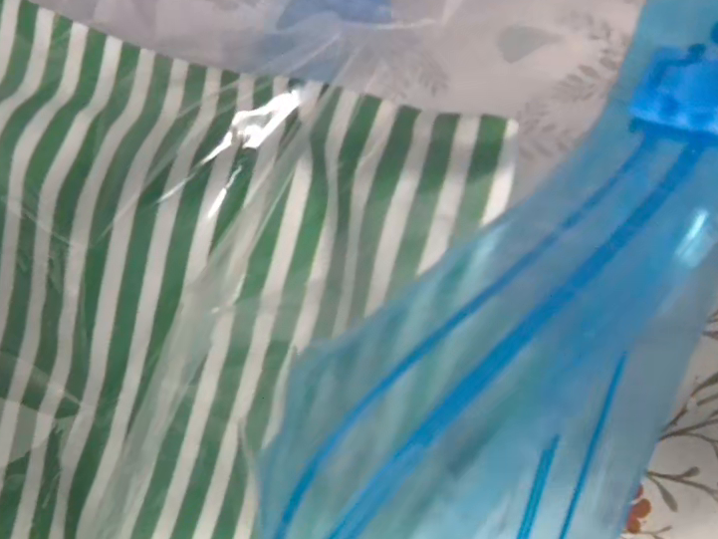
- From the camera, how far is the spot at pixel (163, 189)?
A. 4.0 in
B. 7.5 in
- B. 7.5 in
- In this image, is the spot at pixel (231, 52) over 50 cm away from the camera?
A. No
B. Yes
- A. No
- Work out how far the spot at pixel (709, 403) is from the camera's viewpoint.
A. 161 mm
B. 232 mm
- B. 232 mm
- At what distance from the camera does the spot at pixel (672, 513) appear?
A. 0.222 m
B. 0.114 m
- A. 0.222 m
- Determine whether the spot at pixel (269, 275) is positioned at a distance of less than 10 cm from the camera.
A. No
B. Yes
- A. No
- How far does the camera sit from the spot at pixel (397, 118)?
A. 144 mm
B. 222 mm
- B. 222 mm
